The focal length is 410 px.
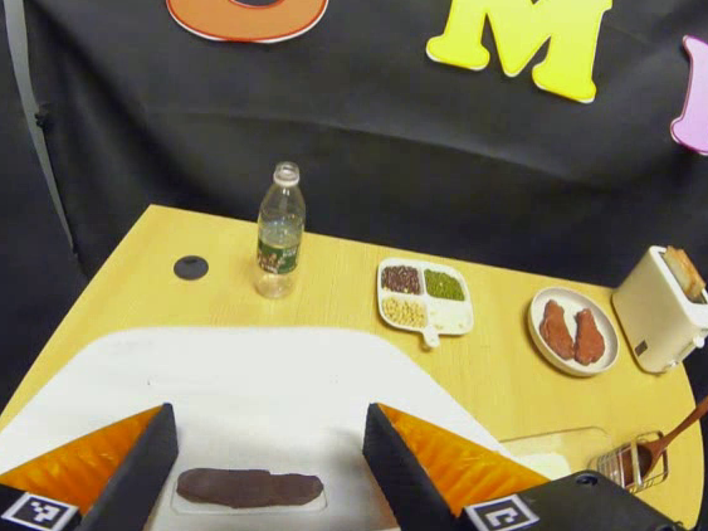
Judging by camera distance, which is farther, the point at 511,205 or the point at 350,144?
the point at 511,205

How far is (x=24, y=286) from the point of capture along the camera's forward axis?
662 millimetres

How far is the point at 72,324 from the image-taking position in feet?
1.385

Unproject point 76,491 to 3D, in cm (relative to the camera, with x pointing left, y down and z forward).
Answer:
(7.1, 7.2, 7.3)

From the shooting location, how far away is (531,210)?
2.491ft

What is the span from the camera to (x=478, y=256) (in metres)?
0.837

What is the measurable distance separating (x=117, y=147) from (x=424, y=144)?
1.897 ft

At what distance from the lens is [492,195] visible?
74.3 cm

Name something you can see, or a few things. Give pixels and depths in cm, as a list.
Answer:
- smooth wood-grain table (502, 383): 49.1 cm

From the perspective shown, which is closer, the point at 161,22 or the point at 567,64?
the point at 161,22

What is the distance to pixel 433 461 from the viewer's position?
0.113 m

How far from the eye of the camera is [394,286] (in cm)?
57.1

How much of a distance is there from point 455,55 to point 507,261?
488mm

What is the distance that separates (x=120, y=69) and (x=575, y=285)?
3.083ft

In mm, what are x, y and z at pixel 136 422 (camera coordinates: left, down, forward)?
(79, 69, 125)

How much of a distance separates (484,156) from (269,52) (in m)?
0.429

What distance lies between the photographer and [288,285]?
527 millimetres

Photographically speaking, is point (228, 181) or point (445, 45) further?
point (228, 181)
